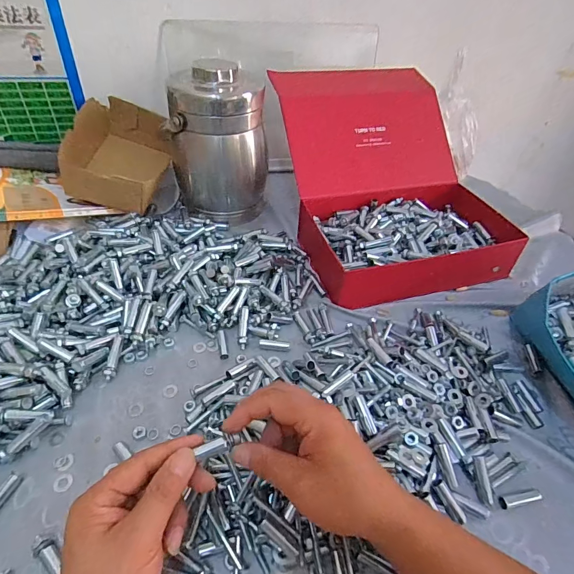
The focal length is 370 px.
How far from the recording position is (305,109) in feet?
2.048

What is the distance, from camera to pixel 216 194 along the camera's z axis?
639mm

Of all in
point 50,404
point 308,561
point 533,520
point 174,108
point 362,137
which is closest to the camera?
point 308,561

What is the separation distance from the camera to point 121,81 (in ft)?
2.218

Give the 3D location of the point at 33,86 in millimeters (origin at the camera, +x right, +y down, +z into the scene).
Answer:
(-432, -341, 636)

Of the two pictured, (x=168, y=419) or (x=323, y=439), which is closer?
(x=323, y=439)

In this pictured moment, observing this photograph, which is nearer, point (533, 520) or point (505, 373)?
point (533, 520)

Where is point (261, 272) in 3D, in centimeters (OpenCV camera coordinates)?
(-3.6, -2.0, 54.1)

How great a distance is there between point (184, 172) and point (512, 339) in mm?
553

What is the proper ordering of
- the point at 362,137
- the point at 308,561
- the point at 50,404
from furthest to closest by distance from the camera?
the point at 362,137, the point at 50,404, the point at 308,561

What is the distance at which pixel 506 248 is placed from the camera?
0.554 m

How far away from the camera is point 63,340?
0.431 metres

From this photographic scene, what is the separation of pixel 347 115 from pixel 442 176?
0.193 meters

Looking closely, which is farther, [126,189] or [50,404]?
[126,189]

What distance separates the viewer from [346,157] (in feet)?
2.046

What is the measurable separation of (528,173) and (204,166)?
43.15 inches

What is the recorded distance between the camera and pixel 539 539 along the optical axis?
0.340m

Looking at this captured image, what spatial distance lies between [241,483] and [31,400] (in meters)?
0.235

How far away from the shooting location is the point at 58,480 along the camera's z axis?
35.2 centimetres

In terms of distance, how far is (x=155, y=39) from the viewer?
0.648 m

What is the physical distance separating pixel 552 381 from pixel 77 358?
56.6 cm

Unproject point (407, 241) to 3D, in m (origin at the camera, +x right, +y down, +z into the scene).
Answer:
(0.178, -0.067, 0.553)

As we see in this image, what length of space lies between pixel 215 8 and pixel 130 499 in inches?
28.88
